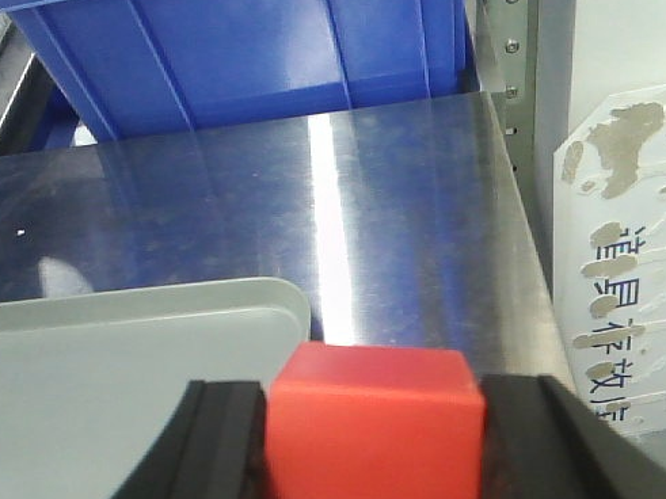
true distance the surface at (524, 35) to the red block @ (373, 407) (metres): 0.626
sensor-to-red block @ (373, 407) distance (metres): 0.101
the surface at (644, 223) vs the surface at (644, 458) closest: surface at (644, 458)
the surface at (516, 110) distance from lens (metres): 0.700
